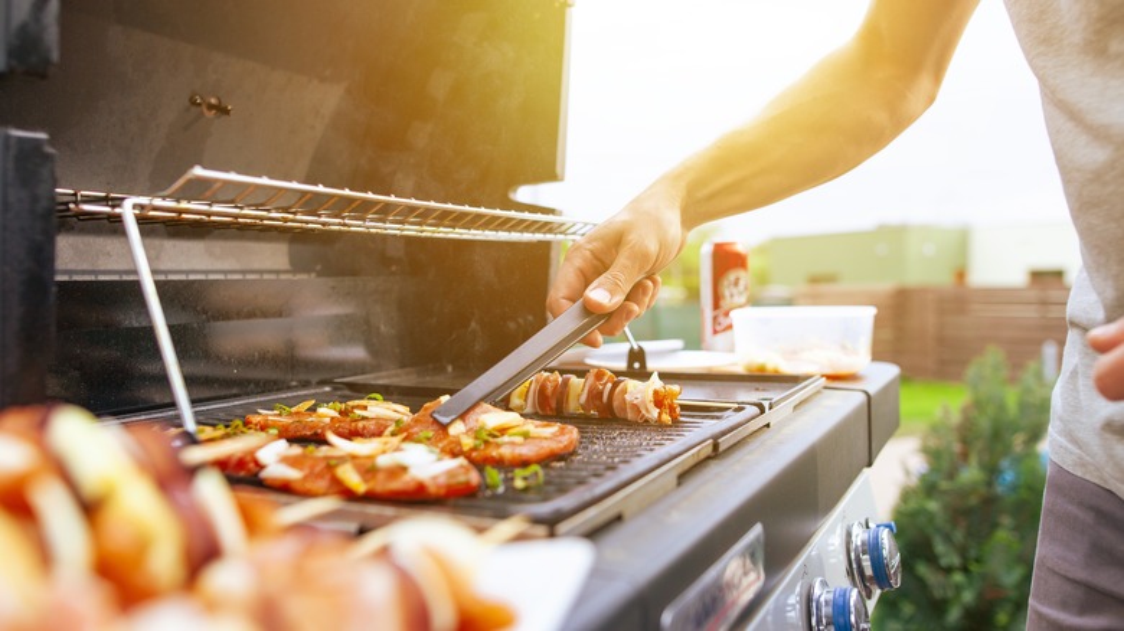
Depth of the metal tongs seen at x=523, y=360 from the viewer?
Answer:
It's about 106.8 centimetres away.
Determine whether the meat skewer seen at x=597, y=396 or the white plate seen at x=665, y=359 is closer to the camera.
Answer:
The meat skewer, by the look of it.
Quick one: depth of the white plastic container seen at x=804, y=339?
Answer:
154.9 centimetres or so.
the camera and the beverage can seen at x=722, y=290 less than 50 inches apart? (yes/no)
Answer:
no
